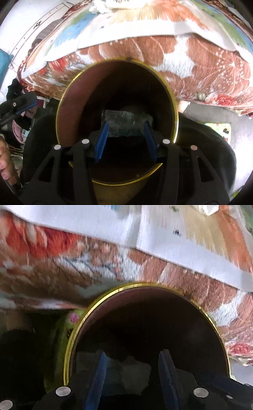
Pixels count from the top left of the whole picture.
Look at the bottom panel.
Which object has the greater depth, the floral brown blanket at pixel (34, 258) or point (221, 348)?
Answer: point (221, 348)
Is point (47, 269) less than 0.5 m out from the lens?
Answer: yes
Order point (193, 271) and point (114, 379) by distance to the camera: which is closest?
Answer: point (193, 271)
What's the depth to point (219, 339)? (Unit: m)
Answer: 0.281
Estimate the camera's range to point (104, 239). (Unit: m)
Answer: 0.207
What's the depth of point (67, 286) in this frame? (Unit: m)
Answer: 0.268
